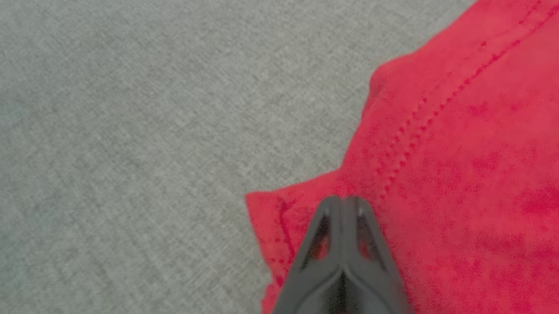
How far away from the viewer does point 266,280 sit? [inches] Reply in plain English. From the viewpoint of this photo, point 266,280 is 4.4 inches away.
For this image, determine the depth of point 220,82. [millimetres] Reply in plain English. The estimated depth of point 220,82 from the camera is 162 millimetres.
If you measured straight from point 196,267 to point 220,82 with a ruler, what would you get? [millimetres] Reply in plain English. The real-world distance between point 196,267 and point 220,82 is approximately 73 millimetres.
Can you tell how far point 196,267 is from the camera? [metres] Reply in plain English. The depth of point 196,267 is 0.120 metres.
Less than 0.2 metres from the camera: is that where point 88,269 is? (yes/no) Yes
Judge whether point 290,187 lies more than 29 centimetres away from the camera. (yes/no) No
